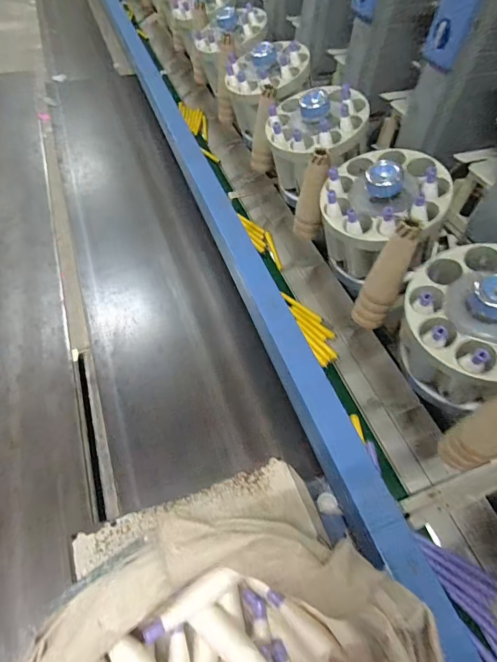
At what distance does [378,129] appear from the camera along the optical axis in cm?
113.1

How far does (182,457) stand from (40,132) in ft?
7.260

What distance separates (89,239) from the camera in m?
1.737

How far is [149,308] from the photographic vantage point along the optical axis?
1540mm

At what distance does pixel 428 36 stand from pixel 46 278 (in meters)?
1.562

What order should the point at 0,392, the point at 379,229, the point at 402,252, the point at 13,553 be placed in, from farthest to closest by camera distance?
the point at 0,392 → the point at 13,553 → the point at 379,229 → the point at 402,252

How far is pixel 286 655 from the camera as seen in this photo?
538 mm

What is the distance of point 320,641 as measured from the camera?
516 millimetres

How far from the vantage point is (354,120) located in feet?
3.058

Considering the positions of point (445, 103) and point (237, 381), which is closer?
point (445, 103)

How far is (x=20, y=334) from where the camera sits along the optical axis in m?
1.450

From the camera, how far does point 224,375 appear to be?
1.392 m

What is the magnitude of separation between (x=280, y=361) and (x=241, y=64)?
35.58 inches

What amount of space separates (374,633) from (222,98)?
1.464 meters

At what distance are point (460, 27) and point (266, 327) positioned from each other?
2.762 feet

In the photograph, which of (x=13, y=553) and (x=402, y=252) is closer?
(x=402, y=252)

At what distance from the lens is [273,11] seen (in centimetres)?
145.6

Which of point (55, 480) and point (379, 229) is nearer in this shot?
point (379, 229)

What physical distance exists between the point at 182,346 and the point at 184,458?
0.429 metres

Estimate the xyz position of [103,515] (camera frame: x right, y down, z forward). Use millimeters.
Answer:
(-434, 553, 1127)

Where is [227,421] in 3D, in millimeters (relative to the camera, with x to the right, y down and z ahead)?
(-72, 311, 1300)

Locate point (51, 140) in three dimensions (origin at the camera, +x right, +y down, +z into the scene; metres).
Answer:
(-1.184, -1.144, 2.263)

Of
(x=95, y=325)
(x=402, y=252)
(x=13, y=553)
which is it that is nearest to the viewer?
(x=402, y=252)
